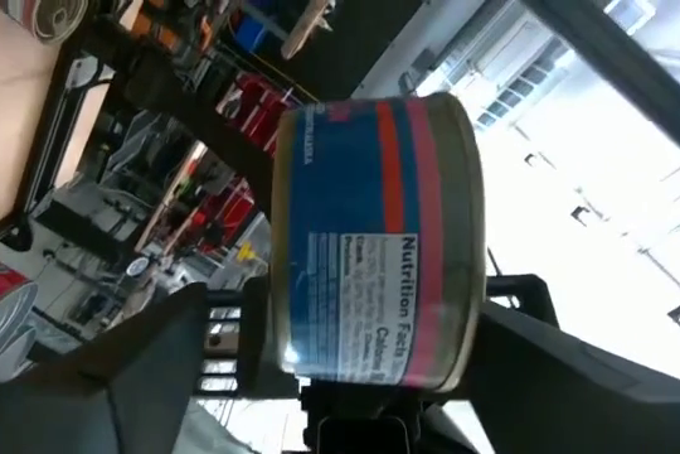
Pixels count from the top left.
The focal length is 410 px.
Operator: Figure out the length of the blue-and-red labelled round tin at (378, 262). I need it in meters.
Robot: 0.069
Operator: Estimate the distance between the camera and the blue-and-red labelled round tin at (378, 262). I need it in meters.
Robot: 0.085
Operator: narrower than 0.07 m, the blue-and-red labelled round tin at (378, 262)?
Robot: Yes
